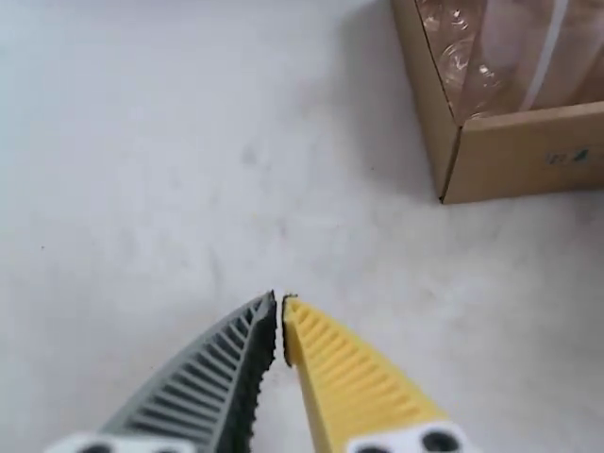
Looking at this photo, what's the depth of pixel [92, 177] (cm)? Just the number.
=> 23.2
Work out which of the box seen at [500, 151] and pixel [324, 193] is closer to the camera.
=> box seen at [500, 151]
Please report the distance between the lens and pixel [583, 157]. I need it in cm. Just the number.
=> 16.5
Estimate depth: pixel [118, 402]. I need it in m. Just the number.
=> 0.174
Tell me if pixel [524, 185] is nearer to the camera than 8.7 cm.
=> no
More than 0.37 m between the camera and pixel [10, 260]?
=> no
